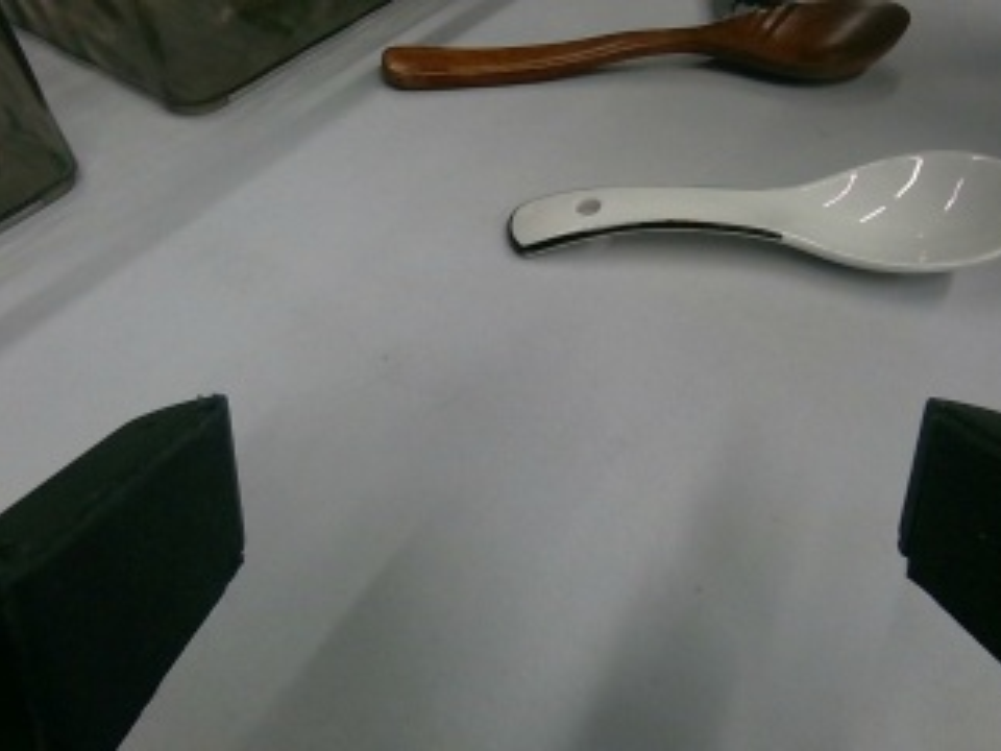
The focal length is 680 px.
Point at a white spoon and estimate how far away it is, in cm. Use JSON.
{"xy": [927, 211], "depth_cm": 18.1}
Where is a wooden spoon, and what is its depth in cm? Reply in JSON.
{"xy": [799, 39], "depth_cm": 22.6}
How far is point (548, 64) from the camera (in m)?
0.219
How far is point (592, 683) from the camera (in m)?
0.117
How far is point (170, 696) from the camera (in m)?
0.110
